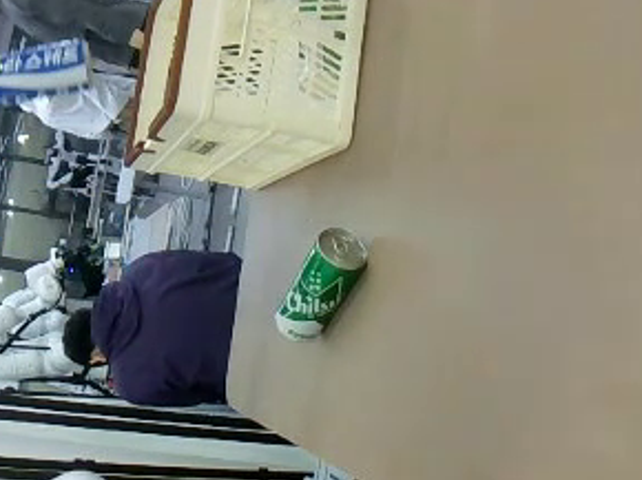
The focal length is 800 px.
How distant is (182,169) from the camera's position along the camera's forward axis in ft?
3.565

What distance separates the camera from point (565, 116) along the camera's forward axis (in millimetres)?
507

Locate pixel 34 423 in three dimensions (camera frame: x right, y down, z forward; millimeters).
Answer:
(-676, 424, 1765)

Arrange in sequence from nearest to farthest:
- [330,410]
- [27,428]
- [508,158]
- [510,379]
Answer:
[510,379] < [508,158] < [330,410] < [27,428]

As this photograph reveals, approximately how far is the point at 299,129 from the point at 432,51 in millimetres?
191

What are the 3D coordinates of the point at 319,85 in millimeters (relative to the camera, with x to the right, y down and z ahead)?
(0, -168, 855)

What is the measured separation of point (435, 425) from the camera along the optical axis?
23.44 inches

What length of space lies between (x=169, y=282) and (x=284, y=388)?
1071mm

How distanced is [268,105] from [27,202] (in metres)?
4.445

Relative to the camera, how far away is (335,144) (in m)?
0.881

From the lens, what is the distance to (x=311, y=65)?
0.851 metres

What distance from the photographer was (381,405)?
68.7cm

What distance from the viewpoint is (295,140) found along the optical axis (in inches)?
34.84

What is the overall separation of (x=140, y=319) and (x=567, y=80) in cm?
160.9

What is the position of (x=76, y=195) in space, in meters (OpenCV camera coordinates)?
(-1.554, -0.308, 4.963)

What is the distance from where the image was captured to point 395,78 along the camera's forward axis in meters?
0.789

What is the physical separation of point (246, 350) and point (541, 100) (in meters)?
0.692

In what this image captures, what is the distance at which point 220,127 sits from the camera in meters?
0.844

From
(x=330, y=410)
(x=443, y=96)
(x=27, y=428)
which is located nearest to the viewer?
(x=443, y=96)

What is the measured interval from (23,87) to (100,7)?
6.555 feet

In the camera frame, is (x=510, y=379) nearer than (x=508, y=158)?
Yes

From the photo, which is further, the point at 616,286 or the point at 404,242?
the point at 404,242

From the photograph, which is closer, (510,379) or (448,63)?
(510,379)
